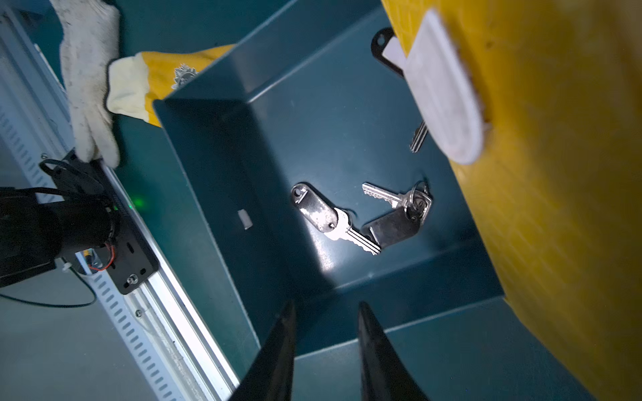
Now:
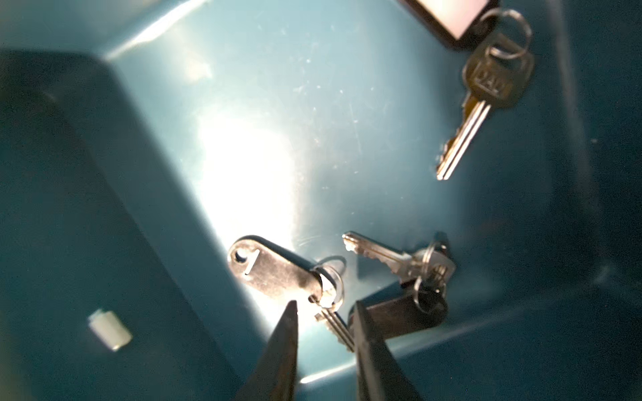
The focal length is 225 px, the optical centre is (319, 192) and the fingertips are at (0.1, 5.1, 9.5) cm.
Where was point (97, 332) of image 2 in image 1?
[240, 219]
